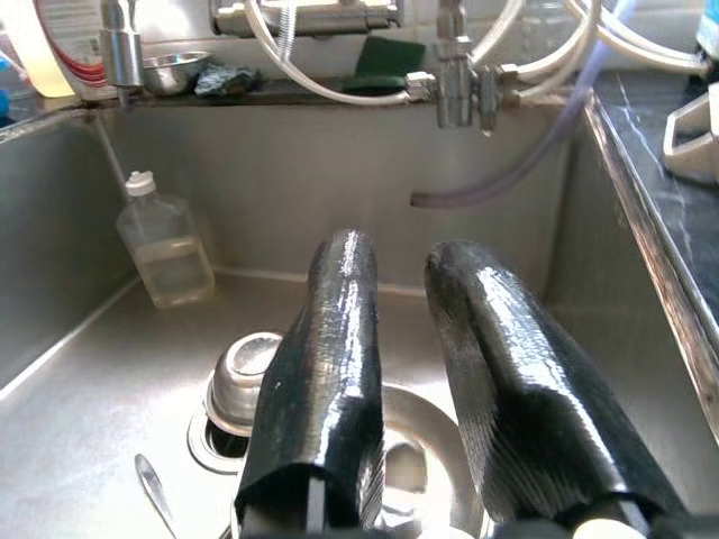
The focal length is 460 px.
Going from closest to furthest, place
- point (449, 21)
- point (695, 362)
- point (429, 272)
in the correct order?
point (429, 272) < point (695, 362) < point (449, 21)

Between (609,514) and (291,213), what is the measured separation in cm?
47.5

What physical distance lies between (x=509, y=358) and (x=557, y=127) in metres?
0.360

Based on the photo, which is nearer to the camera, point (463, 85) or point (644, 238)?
point (644, 238)

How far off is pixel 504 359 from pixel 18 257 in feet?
1.793

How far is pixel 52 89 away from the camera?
0.537m

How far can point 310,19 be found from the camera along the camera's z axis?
40.9 centimetres

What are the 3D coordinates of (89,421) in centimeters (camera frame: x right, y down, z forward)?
(-25.8, 15.0, 42.7)

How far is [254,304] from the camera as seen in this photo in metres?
0.545

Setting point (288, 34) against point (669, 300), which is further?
point (288, 34)

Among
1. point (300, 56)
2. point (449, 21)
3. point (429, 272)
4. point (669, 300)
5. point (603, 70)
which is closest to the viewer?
point (429, 272)

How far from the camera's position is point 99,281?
556 mm

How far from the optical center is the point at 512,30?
0.383 metres

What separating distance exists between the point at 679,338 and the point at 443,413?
0.832 ft

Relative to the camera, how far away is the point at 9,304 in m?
0.459

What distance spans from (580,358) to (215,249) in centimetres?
56.1

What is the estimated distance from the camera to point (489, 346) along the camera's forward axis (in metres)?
0.064

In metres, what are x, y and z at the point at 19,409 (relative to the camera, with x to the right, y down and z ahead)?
(-0.338, 0.144, 0.445)

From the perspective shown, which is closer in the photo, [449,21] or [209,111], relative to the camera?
[449,21]

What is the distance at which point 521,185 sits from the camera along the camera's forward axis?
0.410 meters

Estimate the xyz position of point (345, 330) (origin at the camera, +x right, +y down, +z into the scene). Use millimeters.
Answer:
(-2, 9, 64)

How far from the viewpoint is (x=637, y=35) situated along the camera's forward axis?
0.328 m

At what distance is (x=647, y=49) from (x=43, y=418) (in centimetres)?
61.3
